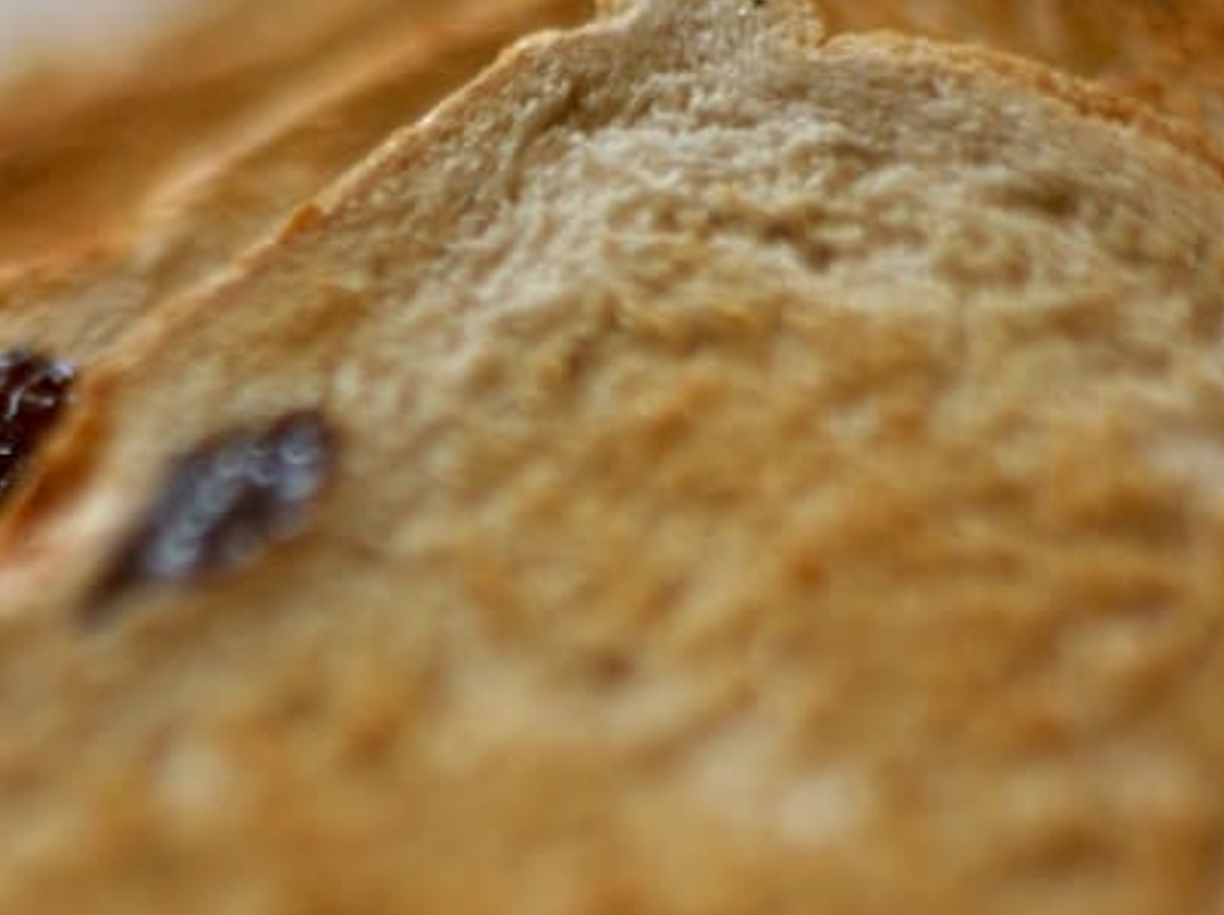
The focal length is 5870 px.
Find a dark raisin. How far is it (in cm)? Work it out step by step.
Position in the image: (227, 501)
Edge pixels: (99, 593), (331, 431)
Apparent span = sqrt((331 - 99)^2 + (593 - 431)^2) = 283 px
Physical span ≈ 1.2 cm
Depth = focal length * physical span / apparent span = 5870 * 1.2 / 283 = 24.9 cm
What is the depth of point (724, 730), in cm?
23.9
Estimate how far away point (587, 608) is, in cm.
24.5
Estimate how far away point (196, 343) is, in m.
0.26
